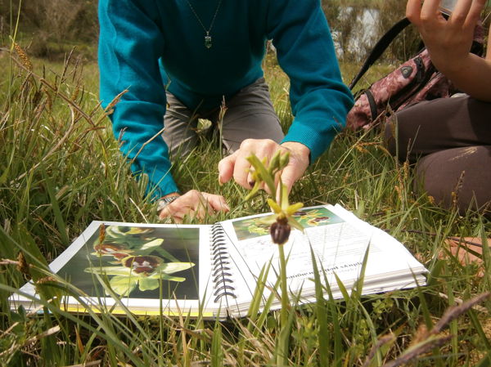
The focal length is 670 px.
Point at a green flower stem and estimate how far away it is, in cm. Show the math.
Position in the image: (283, 288)
Edges: (281, 244), (284, 326)
Span in the image = sqrt((284 - 281)**2 + (326 - 244)**2) = 82 px
Actual span ~ 7.0 cm
Distance = focal length * actual span / span in the image = 670 * 7.0 / 82 = 57.2 cm
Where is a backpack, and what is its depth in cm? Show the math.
Position in the image: (400, 82)
Edges: (346, 121), (484, 33)
Span in the image = sqrt((484 - 346)**2 + (121 - 33)**2) = 164 px
Actual span ~ 33.3 cm
Distance = focal length * actual span / span in the image = 670 * 33.3 / 164 = 136.0 cm
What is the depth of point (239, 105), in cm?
151.5
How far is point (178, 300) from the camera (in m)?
0.694
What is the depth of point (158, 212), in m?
0.960
